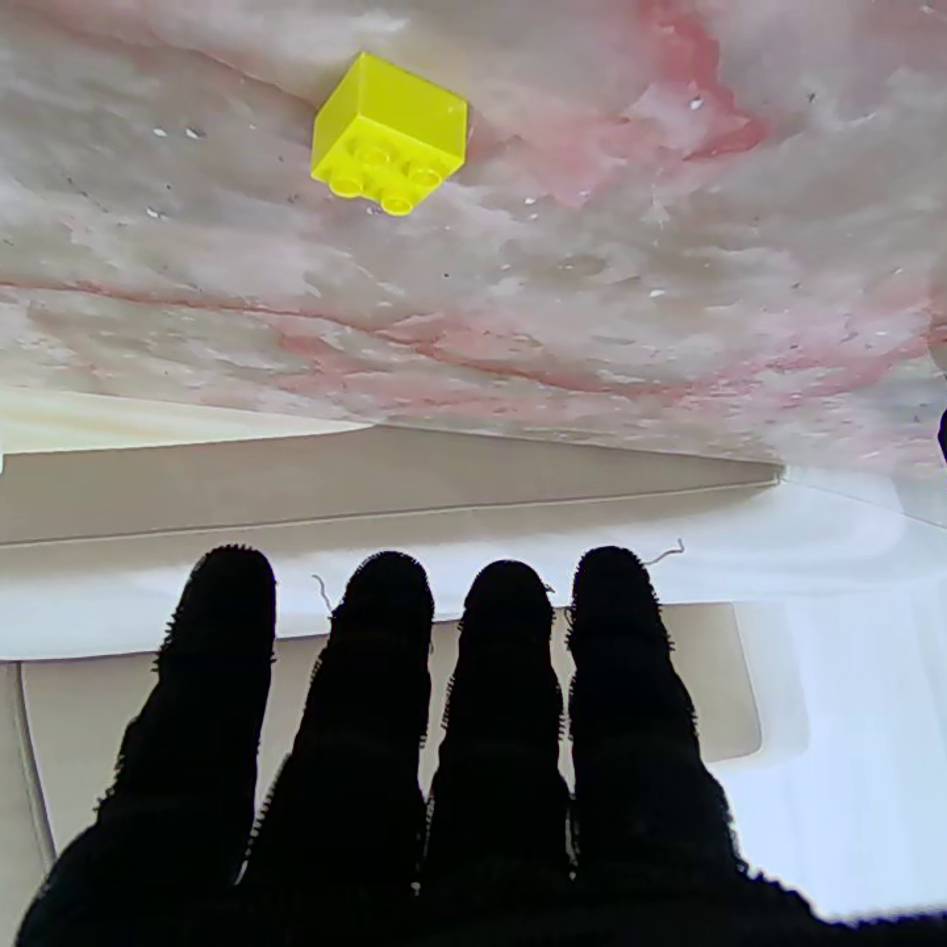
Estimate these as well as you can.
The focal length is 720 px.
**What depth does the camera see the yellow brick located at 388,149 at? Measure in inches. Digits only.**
7.4

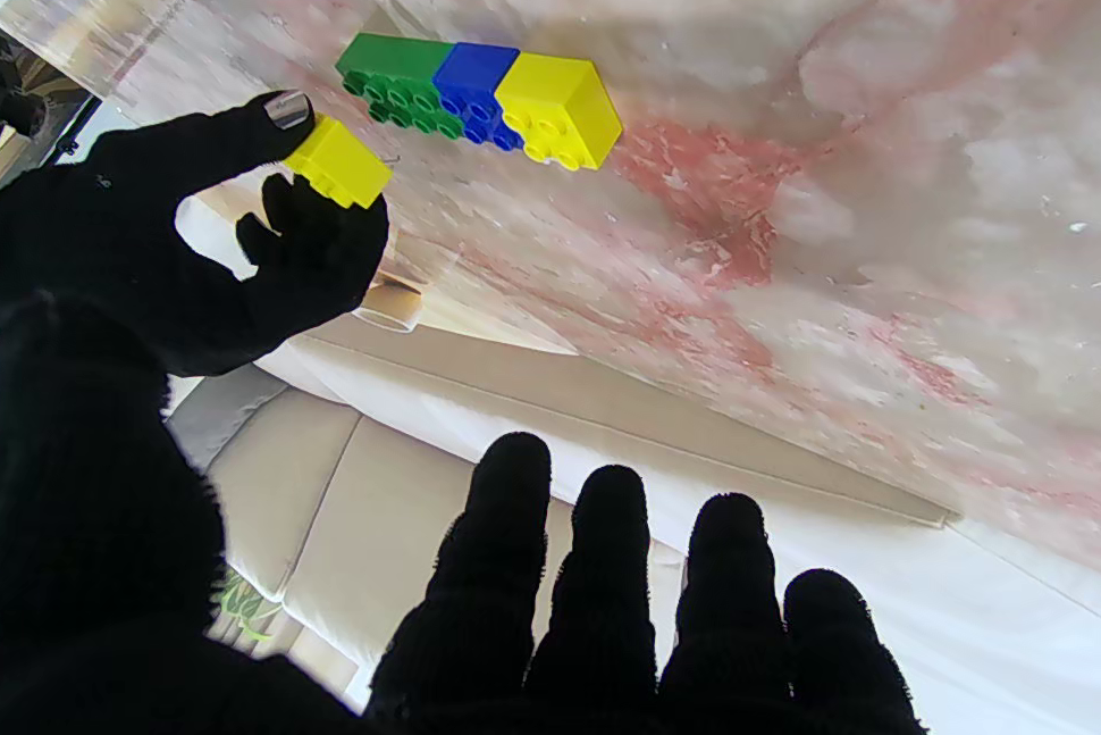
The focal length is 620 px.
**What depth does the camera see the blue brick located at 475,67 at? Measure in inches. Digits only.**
8.7

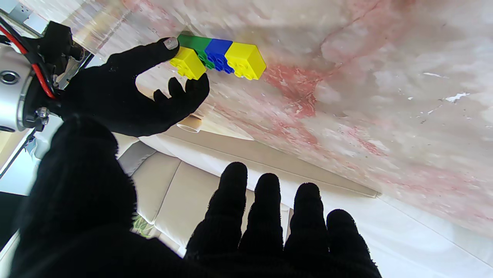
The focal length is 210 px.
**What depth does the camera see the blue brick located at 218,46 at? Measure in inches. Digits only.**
9.1

